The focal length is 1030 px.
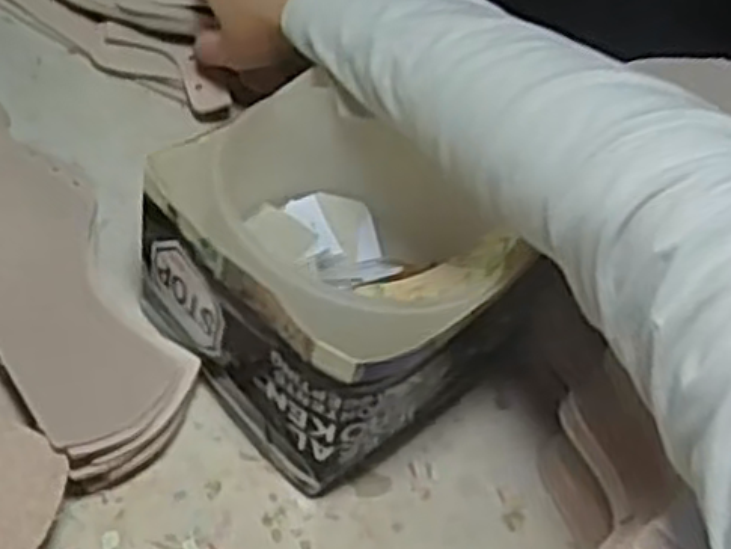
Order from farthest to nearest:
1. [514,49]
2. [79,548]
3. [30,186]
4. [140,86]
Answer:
[140,86], [30,186], [79,548], [514,49]

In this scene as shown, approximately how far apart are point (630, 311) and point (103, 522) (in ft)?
0.744

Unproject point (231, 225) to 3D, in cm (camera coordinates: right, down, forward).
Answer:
(-5.2, -1.9, 39.3)

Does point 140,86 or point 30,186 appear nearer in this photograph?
point 30,186

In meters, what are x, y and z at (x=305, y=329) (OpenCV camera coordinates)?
(-0.022, 0.020, 0.374)

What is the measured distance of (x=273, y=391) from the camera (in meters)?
0.405

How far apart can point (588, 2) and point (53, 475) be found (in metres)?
1.574

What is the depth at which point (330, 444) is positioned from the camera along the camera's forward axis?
407mm

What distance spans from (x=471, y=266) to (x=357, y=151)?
0.336ft

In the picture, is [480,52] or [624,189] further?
[480,52]

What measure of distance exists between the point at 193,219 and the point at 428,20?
118mm

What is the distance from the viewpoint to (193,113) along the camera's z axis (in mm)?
564

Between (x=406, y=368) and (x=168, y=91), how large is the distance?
0.265 m

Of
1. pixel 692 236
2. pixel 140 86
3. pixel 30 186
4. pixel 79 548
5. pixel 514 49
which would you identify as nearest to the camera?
pixel 692 236

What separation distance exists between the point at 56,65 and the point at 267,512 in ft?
0.977

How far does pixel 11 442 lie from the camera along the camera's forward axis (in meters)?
0.387

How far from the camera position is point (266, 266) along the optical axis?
1.263 ft

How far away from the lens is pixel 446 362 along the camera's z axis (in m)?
0.427

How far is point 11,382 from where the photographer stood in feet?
1.352

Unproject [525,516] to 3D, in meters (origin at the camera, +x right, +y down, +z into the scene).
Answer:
(0.066, 0.103, 0.460)

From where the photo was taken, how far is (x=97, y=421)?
0.412m

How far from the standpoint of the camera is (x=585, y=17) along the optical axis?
177.5 centimetres

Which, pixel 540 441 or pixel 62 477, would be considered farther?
pixel 540 441
